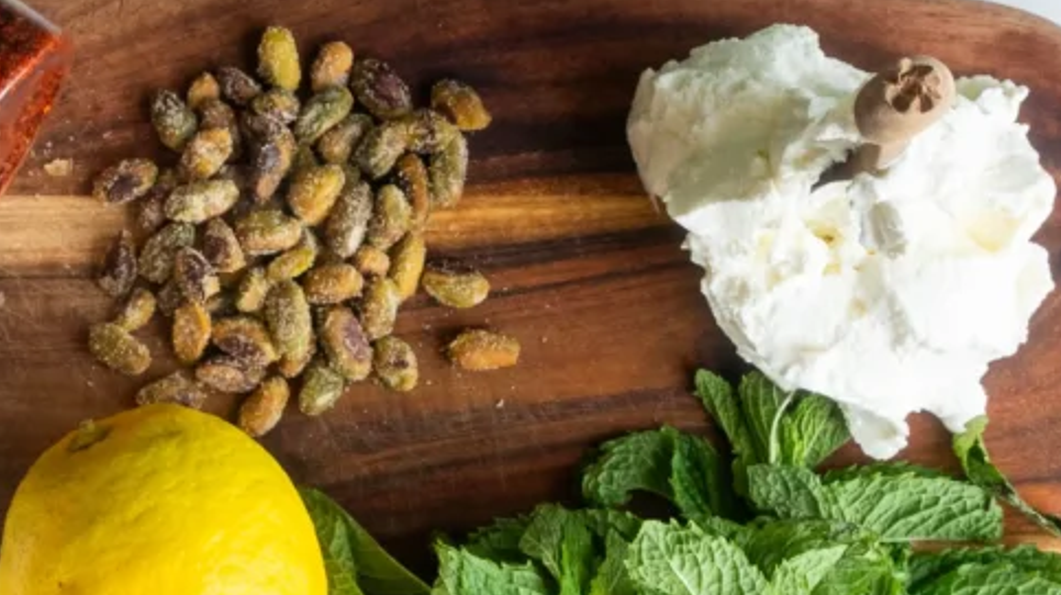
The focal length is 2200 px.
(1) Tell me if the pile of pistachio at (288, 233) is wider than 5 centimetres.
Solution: Yep
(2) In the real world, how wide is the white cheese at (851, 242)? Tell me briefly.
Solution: I'd estimate 9.9 centimetres.
